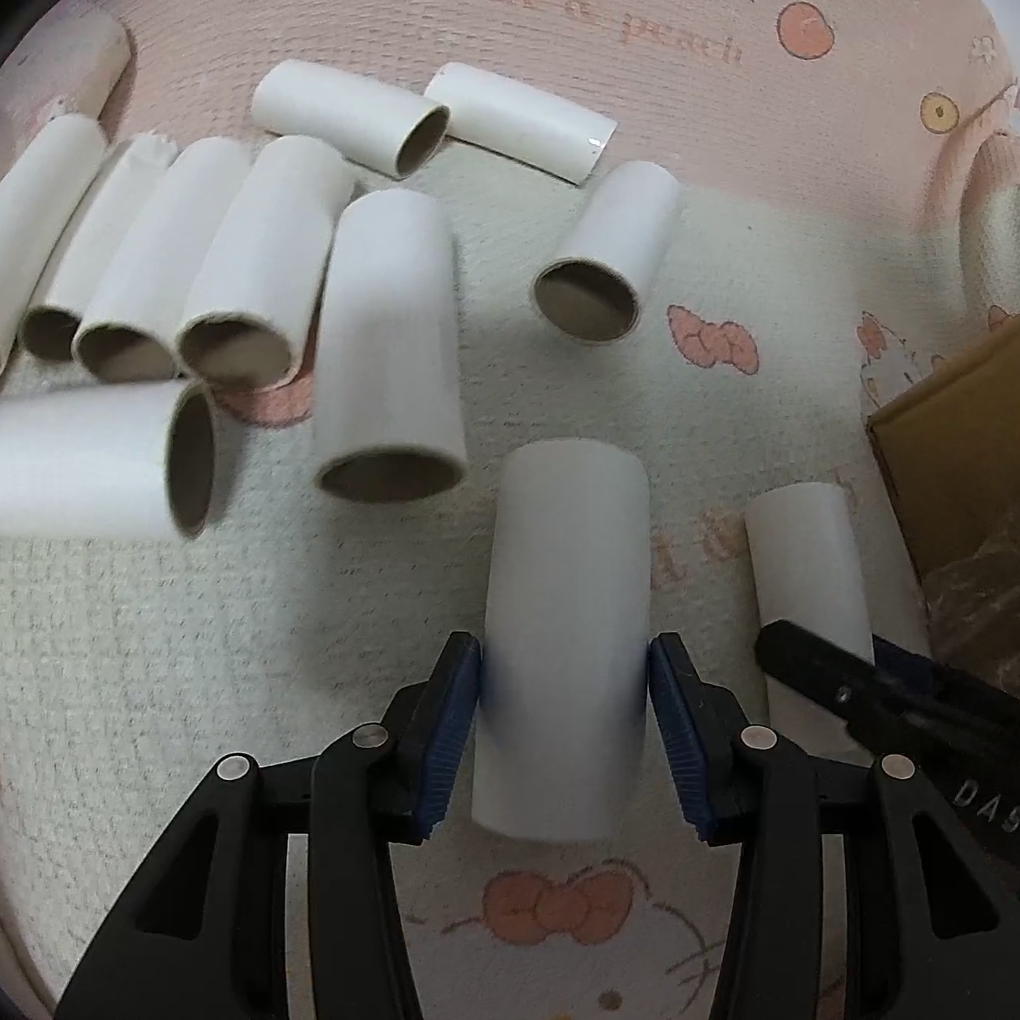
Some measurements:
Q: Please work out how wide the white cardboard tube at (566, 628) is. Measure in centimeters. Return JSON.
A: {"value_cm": 3.9}
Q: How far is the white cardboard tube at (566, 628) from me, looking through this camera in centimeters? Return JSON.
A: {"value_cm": 10.4}
